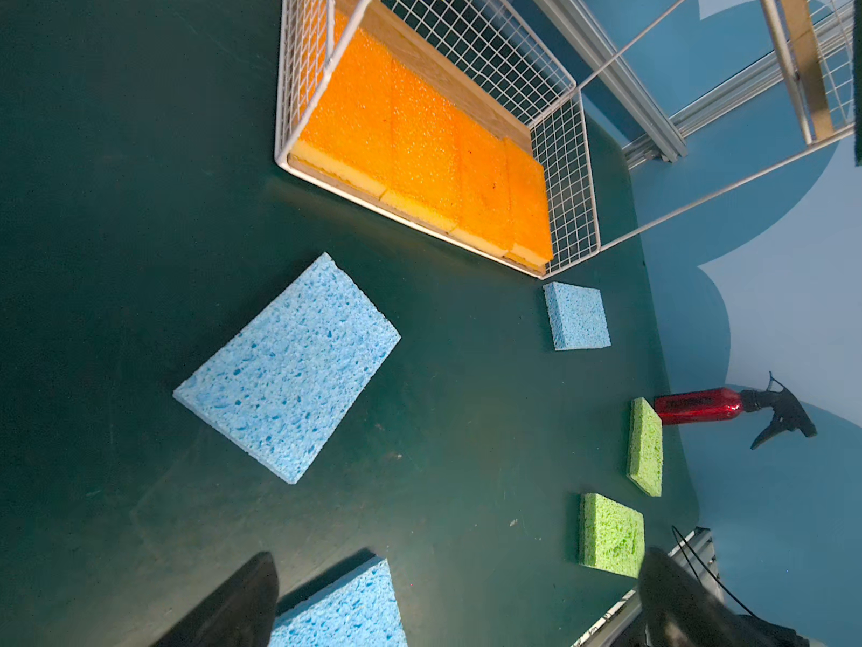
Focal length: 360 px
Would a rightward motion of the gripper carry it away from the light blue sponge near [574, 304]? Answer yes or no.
No.
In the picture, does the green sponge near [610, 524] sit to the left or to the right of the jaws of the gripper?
Right.
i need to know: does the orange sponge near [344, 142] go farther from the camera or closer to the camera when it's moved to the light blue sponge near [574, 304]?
Farther.
